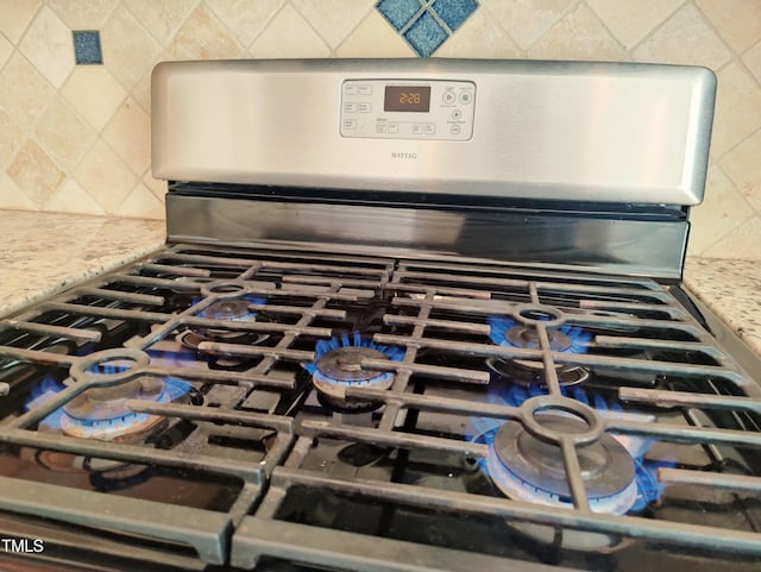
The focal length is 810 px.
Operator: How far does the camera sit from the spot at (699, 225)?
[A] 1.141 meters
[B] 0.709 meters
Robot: [A]
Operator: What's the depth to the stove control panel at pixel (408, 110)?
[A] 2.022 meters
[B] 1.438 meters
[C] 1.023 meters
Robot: [C]
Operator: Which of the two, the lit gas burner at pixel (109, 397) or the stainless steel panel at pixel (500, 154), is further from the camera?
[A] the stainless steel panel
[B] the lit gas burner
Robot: [A]
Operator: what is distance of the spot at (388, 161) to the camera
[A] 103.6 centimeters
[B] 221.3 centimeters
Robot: [A]
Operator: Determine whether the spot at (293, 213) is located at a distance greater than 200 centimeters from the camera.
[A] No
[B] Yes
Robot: [A]
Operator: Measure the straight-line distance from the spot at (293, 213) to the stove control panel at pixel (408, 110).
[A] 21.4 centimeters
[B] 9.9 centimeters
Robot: [A]
